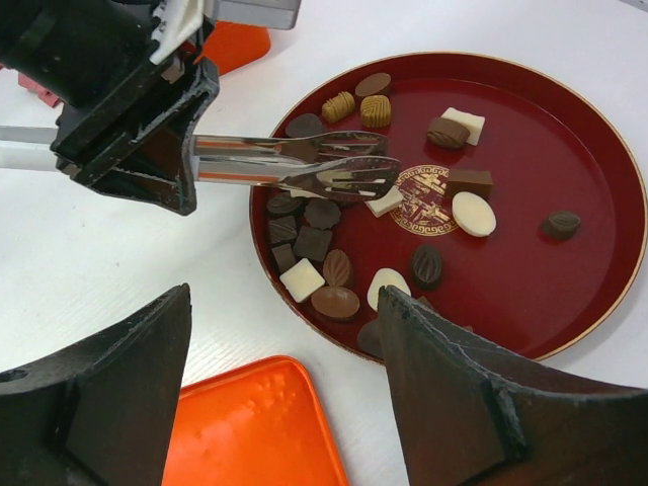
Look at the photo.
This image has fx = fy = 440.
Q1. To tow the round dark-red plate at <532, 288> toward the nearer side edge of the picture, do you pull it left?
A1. no

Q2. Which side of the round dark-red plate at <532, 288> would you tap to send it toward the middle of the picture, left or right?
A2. right

